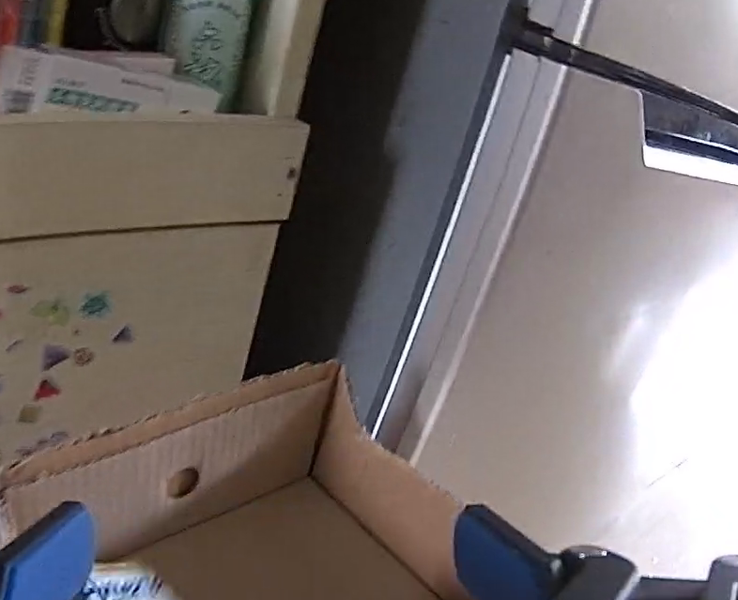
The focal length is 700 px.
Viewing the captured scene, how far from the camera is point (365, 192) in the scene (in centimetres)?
46.2

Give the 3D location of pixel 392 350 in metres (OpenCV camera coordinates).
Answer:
(0.016, 0.033, 0.454)

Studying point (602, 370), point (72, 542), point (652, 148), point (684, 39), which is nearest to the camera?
point (72, 542)

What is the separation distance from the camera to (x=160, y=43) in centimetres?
35.9

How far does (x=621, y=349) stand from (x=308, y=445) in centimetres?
27.8

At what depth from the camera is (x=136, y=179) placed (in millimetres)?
325

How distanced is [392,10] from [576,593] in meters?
0.40

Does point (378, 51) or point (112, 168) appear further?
point (378, 51)

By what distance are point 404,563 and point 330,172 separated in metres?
0.26

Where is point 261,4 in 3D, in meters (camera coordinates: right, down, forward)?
(-0.056, -0.166, 0.366)

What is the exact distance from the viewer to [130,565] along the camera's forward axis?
29.4 centimetres

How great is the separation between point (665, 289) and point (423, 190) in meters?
0.24

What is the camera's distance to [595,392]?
547mm

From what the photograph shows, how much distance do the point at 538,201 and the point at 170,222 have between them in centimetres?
19.2

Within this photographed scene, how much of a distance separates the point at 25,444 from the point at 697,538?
1.06 meters

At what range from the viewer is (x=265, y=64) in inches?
14.58

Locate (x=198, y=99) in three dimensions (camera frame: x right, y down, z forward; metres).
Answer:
(-0.084, -0.104, 0.341)

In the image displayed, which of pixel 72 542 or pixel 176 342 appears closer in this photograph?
pixel 72 542

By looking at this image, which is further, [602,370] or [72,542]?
[602,370]

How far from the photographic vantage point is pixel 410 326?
0.44 m

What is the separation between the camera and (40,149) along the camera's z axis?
0.934 feet

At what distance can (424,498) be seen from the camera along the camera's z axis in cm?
35.5

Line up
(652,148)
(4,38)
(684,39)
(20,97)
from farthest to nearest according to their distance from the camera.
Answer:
1. (652,148)
2. (684,39)
3. (4,38)
4. (20,97)
